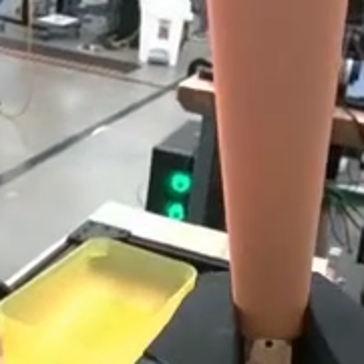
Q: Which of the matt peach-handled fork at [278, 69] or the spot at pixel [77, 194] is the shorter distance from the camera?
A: I'd say the matt peach-handled fork at [278, 69].
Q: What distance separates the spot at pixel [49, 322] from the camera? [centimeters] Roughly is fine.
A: Approximately 67 centimeters.
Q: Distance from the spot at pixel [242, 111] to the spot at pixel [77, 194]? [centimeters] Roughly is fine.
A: 307 centimeters or so.
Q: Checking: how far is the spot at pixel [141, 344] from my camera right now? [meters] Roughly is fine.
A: It's about 0.61 meters away.
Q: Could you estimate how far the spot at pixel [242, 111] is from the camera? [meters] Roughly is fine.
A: Looks like 0.07 meters.
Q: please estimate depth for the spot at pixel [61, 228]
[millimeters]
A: The depth is 2745 millimeters.
